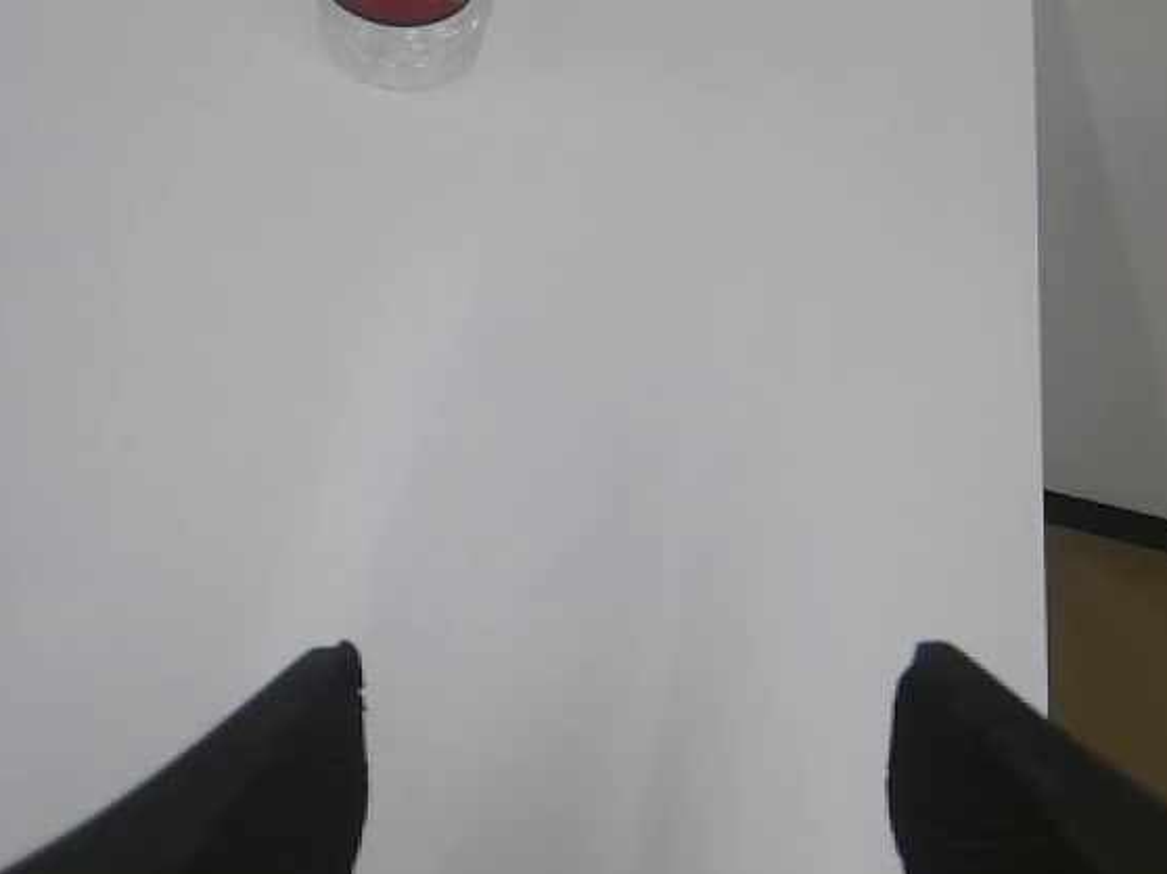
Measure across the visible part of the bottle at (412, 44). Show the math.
Actual size ~ 5.8 cm
Opposite edges: (331, 44), (479, 44)
Size in pixels = 479 - 331 = 148 px
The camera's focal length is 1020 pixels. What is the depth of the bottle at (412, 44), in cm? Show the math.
Depth = focal length * actual size / size in pixels = 1020 * 5.8 / 148 = 40.0 cm
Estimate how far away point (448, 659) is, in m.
0.32
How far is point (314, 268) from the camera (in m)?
0.38
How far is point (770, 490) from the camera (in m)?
0.37
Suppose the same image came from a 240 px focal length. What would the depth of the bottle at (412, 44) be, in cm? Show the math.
Depth = focal length * actual size / size in pixels = 240 * 5.8 / 148 = 9.4 cm
